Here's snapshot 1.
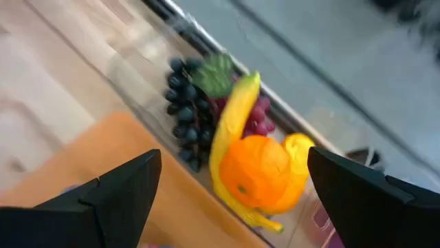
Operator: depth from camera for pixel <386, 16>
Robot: Looks like 2095 mm.
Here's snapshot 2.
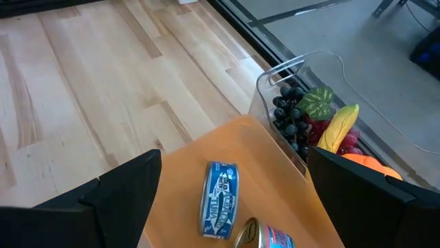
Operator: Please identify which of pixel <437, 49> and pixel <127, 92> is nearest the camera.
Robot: The nearer one is pixel <127, 92>.
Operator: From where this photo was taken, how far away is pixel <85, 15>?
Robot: About 448 mm from the camera.
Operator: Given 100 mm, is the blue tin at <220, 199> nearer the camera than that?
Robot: No.
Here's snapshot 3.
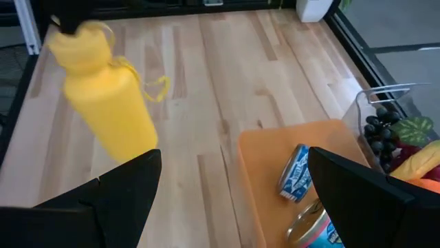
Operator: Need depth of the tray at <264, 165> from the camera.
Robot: Around 384 mm.
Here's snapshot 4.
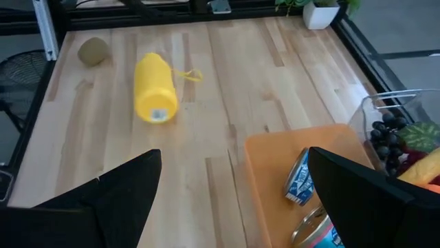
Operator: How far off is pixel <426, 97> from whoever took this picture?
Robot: Somewhere near 372 mm.
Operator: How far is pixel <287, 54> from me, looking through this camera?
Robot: 561 mm from the camera.
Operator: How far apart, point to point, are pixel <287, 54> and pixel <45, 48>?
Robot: Around 582 mm, point to point.
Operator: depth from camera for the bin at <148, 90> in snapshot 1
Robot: Estimated at 319 mm.
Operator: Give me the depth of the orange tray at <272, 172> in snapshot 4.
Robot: It's 389 mm away.
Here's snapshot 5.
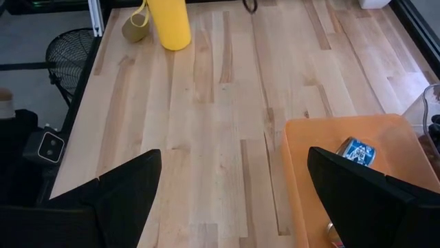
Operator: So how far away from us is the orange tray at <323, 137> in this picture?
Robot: Approximately 380 mm.
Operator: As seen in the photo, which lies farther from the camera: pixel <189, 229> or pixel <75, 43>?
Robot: Pixel <75, 43> is farther.
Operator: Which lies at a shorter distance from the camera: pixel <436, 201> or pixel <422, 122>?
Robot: Pixel <436, 201>, by the look of it.
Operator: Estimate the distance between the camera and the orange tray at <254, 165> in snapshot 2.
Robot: I'd say 339 mm.
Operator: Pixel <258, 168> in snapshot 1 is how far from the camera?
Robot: I'd estimate 226 mm.
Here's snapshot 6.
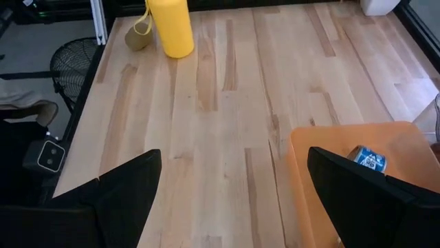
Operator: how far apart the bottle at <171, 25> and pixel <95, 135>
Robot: roughly 257 mm
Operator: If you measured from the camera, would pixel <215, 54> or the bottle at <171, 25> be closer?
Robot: The bottle at <171, 25> is closer to the camera.
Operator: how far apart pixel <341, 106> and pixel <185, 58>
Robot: About 340 mm, straight-line.
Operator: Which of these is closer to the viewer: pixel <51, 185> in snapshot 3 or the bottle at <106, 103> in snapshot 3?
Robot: The bottle at <106, 103> in snapshot 3, it seems.
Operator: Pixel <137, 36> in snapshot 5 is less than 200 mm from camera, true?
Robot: No.
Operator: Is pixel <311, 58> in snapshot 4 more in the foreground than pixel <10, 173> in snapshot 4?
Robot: No.
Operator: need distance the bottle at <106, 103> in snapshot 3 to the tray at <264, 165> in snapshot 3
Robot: Roughly 267 mm in a straight line.
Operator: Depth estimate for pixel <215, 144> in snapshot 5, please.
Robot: Approximately 394 mm.
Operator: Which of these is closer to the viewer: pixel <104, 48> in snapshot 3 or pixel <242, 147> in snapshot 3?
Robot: Pixel <104, 48> in snapshot 3 is closest.
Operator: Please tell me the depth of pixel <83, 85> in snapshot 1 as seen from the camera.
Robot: About 299 mm from the camera.
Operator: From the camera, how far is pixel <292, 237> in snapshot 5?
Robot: It's about 317 mm away.
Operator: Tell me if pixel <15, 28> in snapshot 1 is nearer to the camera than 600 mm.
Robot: Yes.
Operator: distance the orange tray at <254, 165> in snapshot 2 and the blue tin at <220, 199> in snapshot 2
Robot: 128 mm
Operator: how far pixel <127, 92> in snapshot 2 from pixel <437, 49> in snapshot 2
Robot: Straight line: 2706 mm.
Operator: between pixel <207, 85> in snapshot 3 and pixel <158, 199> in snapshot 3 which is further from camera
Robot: Farther: pixel <207, 85> in snapshot 3
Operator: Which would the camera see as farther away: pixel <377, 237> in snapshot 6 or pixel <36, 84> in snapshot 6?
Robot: Looks like pixel <36, 84> in snapshot 6.
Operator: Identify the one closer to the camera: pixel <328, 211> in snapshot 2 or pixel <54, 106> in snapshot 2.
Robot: That's pixel <328, 211> in snapshot 2.
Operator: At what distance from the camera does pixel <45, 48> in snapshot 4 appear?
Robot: The depth is 521 mm.
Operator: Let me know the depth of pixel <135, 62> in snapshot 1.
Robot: Its depth is about 330 mm.
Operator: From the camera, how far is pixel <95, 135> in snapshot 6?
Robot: 416 mm.
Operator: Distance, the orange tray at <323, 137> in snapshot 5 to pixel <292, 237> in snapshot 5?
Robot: My estimate is 167 mm.
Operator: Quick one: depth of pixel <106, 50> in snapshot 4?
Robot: Roughly 520 mm from the viewpoint.
